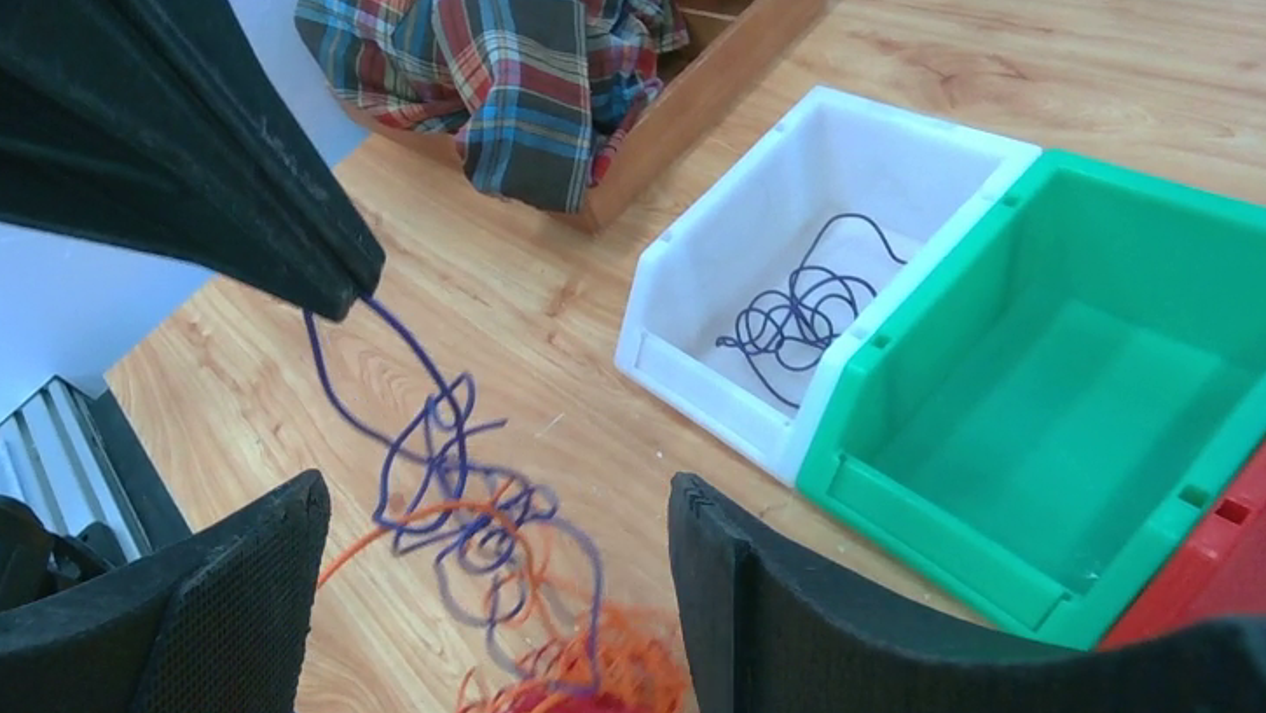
How long is the white plastic bin @ (858, 156) in actual size, in cm? Answer in JSON. -> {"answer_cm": 19}
The green plastic bin @ (1052, 409) vs the red plastic bin @ (1223, 547), which is nearer the lens? Answer in JSON. -> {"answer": "red plastic bin"}
